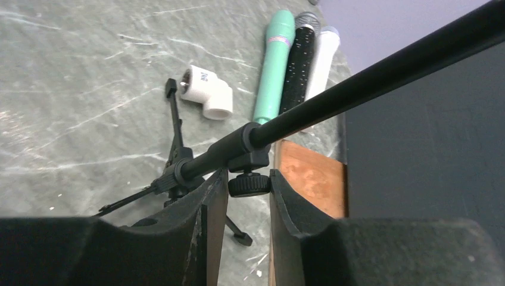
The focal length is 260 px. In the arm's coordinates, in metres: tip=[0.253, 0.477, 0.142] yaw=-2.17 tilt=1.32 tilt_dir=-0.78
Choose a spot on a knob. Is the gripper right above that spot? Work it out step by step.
Knob: pixel (250, 185)
Spot straight below the gripper: (247, 174)
Gap right in the picture ≈ -0.006 m
Gap up in the picture ≈ -0.010 m
Picture right, in the arm's axes = (cos(yaw), sin(yaw)) = (cos(-2.17), sin(-2.17)) = (-0.564, -0.826)
Picture up, in the arm's axes = (-sin(yaw), cos(yaw)) = (0.826, -0.564)
Move = gap right * picture right + gap up * picture up = -0.006 * (-0.564, -0.826) + (-0.010) * (0.826, -0.564) = (-0.005, 0.011) m
Target = tip + move = (0.253, 0.477) + (-0.005, 0.011) = (0.248, 0.488) m
Distance to move = sqrt((-0.005)^2 + 0.011^2) = 0.012 m
Lined up (within 0.02 m)? 0.012 < 0.02, so yes
